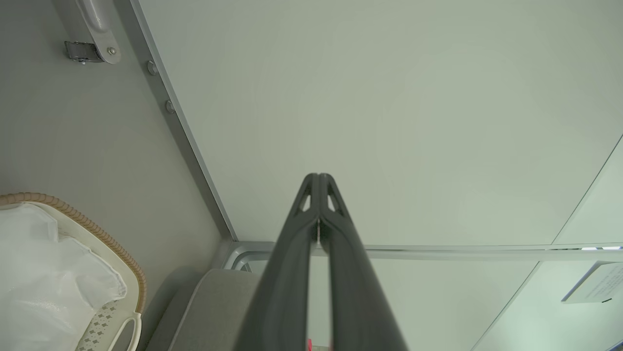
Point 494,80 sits 48.1 centimetres from the camera.
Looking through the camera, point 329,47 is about 50.3 centimetres away.
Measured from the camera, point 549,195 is 61.3 centimetres away.
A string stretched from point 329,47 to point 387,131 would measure 24.1 centimetres.
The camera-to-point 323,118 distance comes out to 59.4 centimetres.
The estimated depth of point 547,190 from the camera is 60.5 centimetres.
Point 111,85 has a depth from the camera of 51.1 centimetres.
